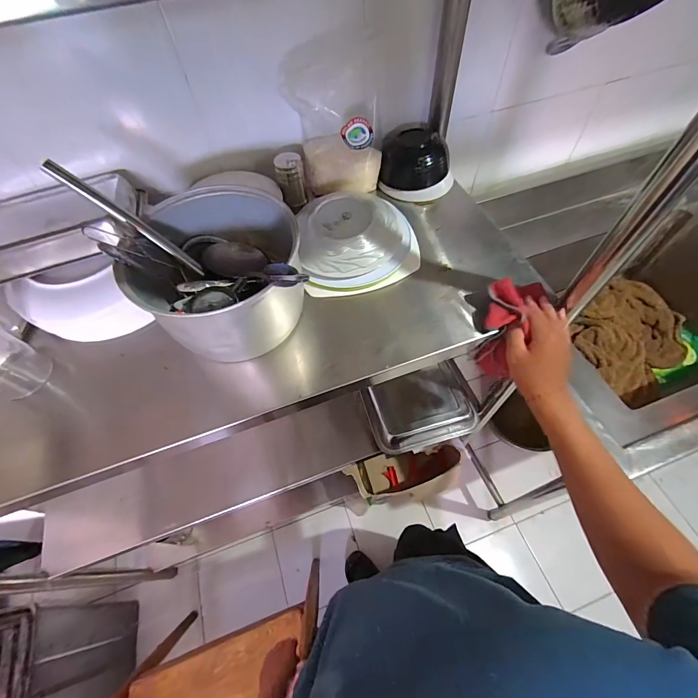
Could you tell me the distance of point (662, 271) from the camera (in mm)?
1148

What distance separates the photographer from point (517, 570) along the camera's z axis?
1.30 m

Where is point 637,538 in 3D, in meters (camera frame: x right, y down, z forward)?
(0.310, 0.205, 0.376)

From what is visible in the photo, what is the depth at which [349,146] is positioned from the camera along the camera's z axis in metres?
0.63

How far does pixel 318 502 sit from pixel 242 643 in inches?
21.58

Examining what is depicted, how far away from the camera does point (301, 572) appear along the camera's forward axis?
4.312 feet

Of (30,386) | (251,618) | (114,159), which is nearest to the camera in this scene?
(30,386)

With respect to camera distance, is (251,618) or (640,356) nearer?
(640,356)

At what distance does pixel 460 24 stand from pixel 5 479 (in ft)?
4.34

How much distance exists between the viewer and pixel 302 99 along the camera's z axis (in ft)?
2.05

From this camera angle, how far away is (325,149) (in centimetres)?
64.8

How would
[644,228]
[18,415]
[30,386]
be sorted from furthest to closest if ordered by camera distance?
1. [644,228]
2. [18,415]
3. [30,386]

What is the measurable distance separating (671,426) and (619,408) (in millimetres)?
84

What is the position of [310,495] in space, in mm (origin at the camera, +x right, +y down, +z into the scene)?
(-154, 580, 1380)

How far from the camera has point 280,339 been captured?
532mm

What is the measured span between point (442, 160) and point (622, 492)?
24.37 inches

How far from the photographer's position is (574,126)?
922 mm

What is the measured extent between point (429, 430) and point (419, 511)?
2.312 ft

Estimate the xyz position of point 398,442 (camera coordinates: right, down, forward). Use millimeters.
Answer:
(113, 216, 802)

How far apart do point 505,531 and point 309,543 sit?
0.75m

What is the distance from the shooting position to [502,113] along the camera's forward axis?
0.79 m

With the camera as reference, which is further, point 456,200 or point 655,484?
point 655,484

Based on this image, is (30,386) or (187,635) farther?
(187,635)
